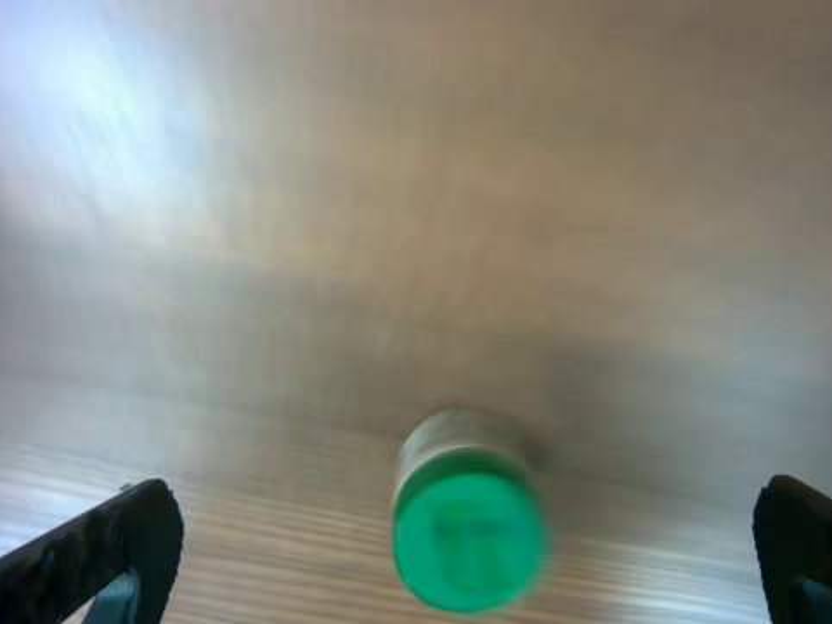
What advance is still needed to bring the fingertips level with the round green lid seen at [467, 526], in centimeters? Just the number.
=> 9.3
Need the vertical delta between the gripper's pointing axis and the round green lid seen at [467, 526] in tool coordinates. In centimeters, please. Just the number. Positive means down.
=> 10.2
